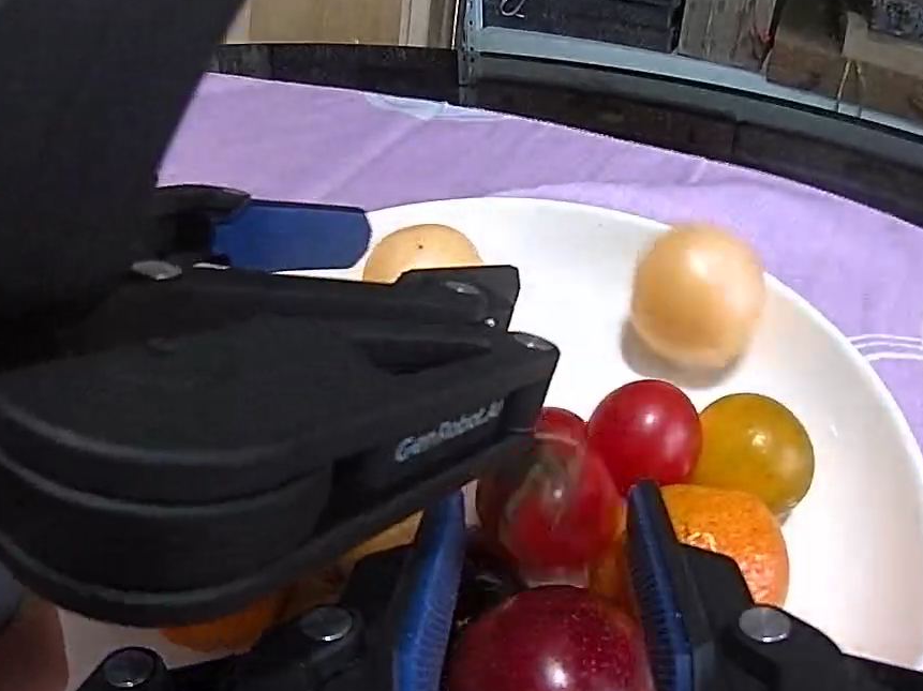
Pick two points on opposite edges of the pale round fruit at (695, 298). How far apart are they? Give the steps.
Real span ≈ 4.4 cm
Opposite edges: (632, 277), (760, 320)
Apparent span = √((760 − 632)² + (320 − 277)²) = 135 px
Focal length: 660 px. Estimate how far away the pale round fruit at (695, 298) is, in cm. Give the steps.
Depth = focal length × real span ÷ apparent span = 660 × 4.4 ÷ 135 = 21.5 cm
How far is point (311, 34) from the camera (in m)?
1.18
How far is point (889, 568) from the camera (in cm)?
15.2
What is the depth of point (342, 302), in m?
0.09
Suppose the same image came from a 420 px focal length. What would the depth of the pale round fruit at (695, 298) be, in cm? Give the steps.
Depth = focal length × real span ÷ apparent span = 420 × 4.4 ÷ 135 = 13.7 cm
